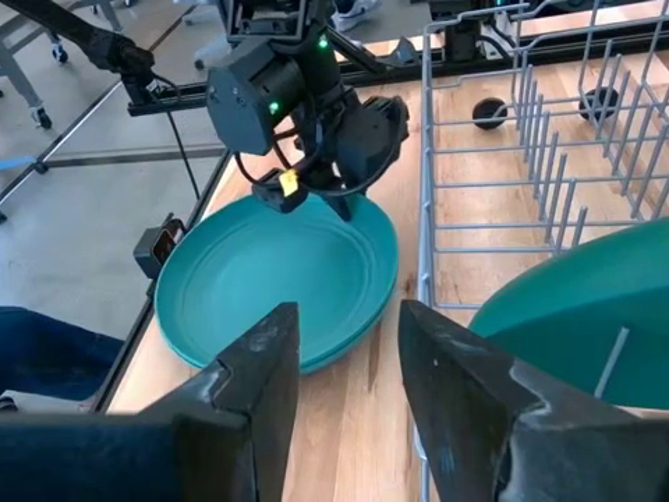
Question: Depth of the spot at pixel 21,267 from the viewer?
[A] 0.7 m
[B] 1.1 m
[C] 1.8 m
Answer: C

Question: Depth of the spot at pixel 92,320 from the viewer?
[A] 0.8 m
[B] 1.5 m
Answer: B

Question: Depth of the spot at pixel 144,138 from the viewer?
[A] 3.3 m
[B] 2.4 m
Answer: B

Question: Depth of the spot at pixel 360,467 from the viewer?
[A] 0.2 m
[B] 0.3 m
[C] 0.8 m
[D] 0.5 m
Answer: B

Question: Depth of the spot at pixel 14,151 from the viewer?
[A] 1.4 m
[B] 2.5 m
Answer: B

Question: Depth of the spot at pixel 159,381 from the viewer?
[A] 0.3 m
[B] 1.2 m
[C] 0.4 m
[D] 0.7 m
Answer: C

